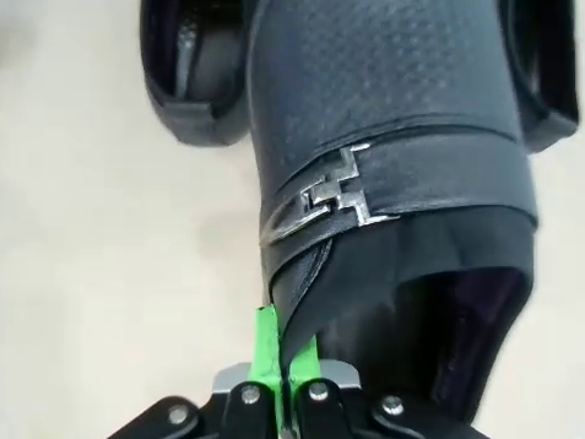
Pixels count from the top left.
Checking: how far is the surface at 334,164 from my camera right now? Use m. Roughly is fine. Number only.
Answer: 0.11
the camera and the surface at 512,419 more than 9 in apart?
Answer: Yep.
